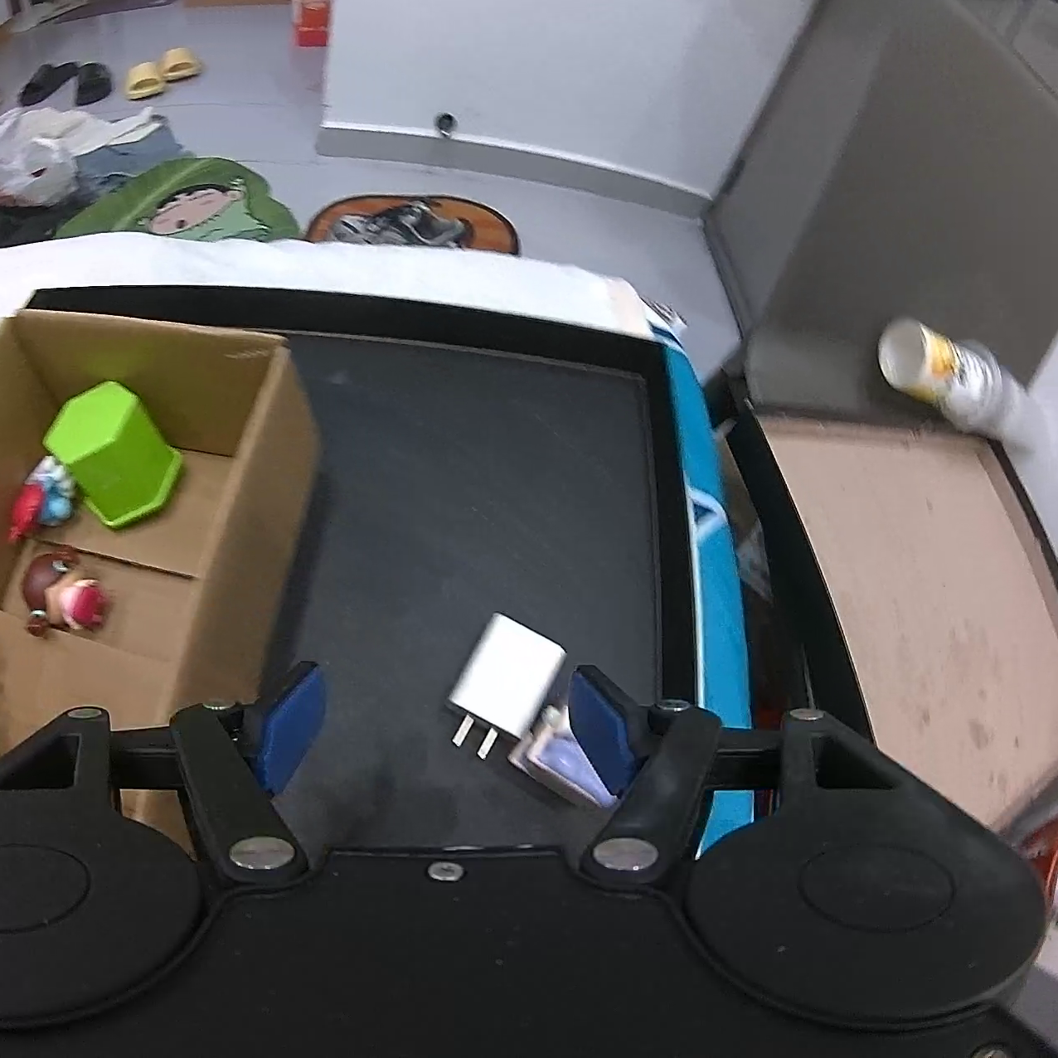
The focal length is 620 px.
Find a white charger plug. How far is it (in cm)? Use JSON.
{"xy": [506, 677], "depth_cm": 27.3}
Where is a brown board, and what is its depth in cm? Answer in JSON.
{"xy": [926, 594], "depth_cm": 38.2}
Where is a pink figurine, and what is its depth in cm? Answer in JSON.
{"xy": [68, 603], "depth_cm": 25.1}
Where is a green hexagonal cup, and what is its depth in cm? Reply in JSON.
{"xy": [113, 453], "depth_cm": 25.1}
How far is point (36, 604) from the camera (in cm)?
24.9
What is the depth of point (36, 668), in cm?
25.2
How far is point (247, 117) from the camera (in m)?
1.240
